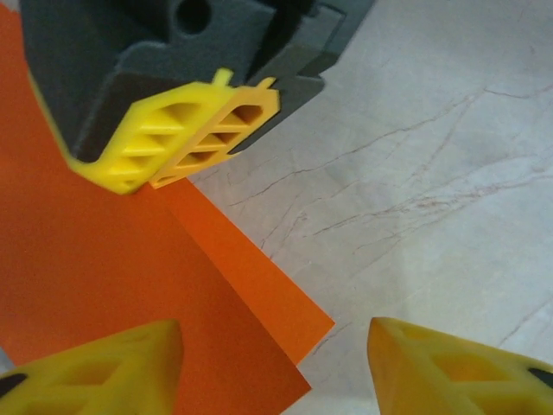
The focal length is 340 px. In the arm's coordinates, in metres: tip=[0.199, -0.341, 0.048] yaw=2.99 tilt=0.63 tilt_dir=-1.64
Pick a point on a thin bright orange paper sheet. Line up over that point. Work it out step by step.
Thin bright orange paper sheet: at (98, 263)
Where the gripper would land: (278, 321)
Offset right in the image ≈ -0.068 m
Offset up in the image ≈ 0.021 m
Image right, in the arm's axes = (cos(yaw), sin(yaw)) = (cos(2.99), sin(2.99)) = (-0.989, 0.151)
Image up, in the arm's axes = (-sin(yaw), cos(yaw)) = (-0.151, -0.989)
Move = offset right * image right + offset up * image up = -0.068 * (-0.989, 0.151) + 0.021 * (-0.151, -0.989) = (0.064, -0.031) m
Goal = tip + move = (0.199, -0.341) + (0.064, -0.031) = (0.263, -0.372) m
Distance to move = sqrt(0.064^2 + (-0.031)^2) = 0.071 m
Lined up before the move (within 0.02 m)? 0.071 >= 0.02, so no
